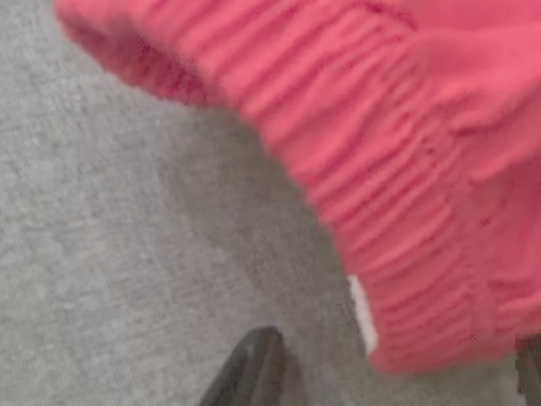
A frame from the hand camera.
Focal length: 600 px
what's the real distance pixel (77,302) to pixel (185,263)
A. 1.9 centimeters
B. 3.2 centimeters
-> A
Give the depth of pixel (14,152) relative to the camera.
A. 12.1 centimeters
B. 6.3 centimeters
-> A
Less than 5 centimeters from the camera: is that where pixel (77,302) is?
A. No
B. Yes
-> A
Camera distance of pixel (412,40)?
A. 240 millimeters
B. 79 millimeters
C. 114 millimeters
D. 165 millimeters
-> B
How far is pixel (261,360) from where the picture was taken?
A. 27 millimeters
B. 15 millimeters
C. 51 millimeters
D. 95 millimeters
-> D
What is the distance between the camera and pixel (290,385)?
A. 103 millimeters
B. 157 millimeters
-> A
